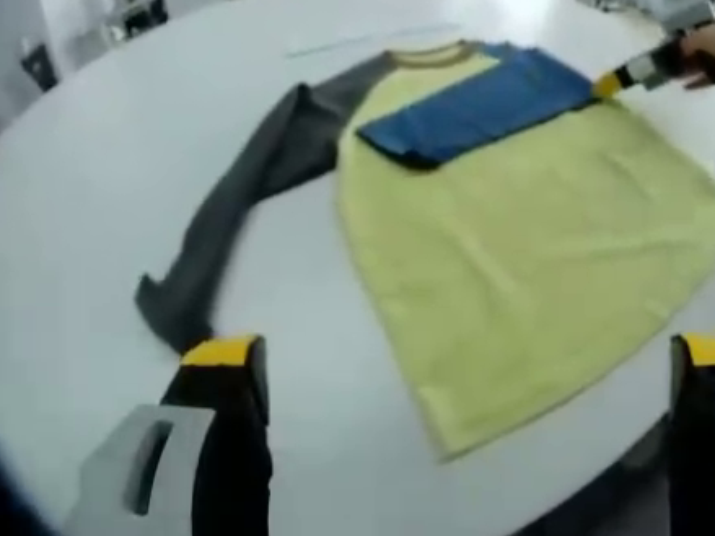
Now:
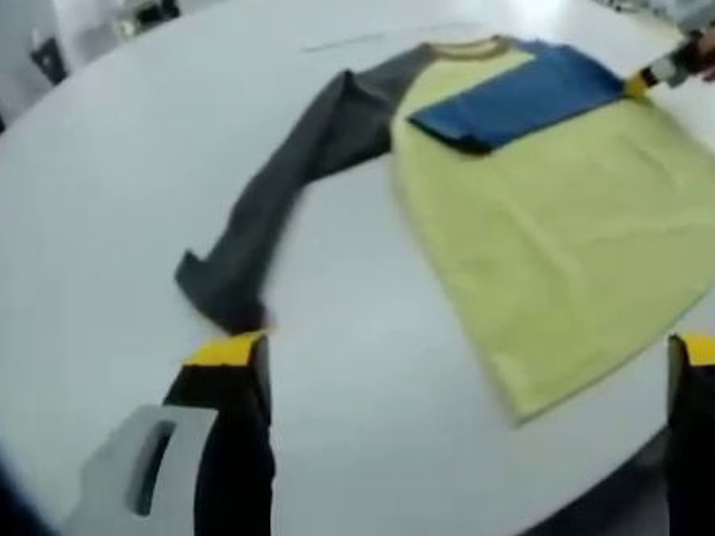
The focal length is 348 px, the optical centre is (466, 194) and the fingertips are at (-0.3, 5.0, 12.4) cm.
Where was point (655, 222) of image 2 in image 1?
[625, 234]
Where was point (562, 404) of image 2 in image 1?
[497, 441]
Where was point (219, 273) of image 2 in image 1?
[173, 296]
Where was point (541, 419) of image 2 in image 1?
[472, 455]
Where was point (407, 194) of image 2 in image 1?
[346, 215]
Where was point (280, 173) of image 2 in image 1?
[227, 196]
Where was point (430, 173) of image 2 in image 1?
[372, 191]
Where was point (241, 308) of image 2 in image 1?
[193, 334]
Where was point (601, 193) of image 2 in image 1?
[565, 203]
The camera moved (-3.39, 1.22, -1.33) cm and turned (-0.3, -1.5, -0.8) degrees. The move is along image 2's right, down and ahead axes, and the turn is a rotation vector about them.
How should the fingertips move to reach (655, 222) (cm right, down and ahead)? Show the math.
Match in image 1: (625, 234)
Lens distortion: too large to triangulate
Depth ~ 26.4 cm
Right of the camera ~ 16.1 cm
Down from the camera ~ 2.4 cm
Offset = (right, down, depth) - fingertips = (16.1, 2.4, 26.4) - (-0.3, 5.0, 12.4) = (16.4, -2.6, 14.0) cm
Is that point where the fingertips would close? no
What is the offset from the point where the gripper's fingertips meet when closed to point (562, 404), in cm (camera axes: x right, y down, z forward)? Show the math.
Match in image 1: (497, 441)
Lens distortion: too large to triangulate
Depth ~ 16.5 cm
Right of the camera ~ 5.5 cm
Down from the camera ~ 11.9 cm
Offset = (right, down, depth) - fingertips = (5.5, 11.9, 16.5) - (-0.3, 5.0, 12.4) = (5.8, 6.9, 4.1) cm
Is that point where the fingertips would close? no
